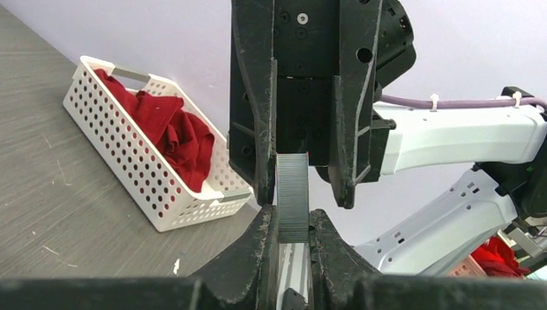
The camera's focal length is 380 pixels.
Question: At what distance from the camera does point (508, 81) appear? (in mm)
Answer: 656mm

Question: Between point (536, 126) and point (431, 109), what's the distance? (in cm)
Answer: 10.9cm

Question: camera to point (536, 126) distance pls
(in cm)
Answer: 36.3cm

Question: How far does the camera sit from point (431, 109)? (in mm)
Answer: 364mm

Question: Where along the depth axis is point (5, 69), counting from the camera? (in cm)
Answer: 58.3cm

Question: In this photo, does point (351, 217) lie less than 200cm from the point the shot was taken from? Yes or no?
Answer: yes

